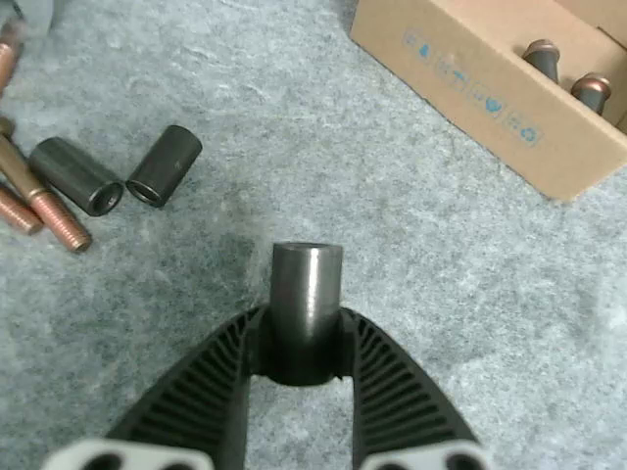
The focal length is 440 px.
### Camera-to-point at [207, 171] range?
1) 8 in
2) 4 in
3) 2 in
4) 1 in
1) 8 in

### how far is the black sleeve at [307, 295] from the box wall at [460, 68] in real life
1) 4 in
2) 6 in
2) 6 in

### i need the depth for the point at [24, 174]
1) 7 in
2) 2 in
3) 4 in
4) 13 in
1) 7 in

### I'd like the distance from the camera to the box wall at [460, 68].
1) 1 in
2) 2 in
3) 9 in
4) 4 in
3) 9 in

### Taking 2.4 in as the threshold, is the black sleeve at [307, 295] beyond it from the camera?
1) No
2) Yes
2) Yes

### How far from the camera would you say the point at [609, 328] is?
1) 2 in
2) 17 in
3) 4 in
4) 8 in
4) 8 in

